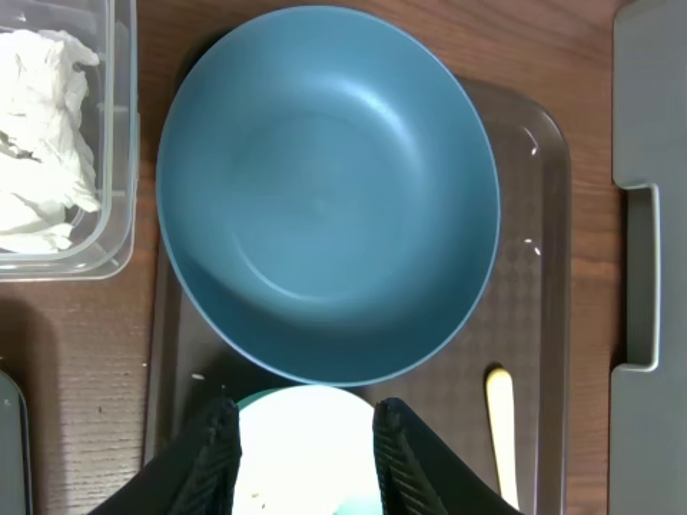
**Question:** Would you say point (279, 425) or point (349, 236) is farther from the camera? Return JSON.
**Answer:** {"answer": "point (349, 236)"}

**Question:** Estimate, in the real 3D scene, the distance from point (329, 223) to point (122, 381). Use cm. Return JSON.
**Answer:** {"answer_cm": 15.1}

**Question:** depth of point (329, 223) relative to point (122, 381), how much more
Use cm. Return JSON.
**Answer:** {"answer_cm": 5.6}

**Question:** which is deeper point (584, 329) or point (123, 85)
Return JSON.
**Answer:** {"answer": "point (584, 329)"}

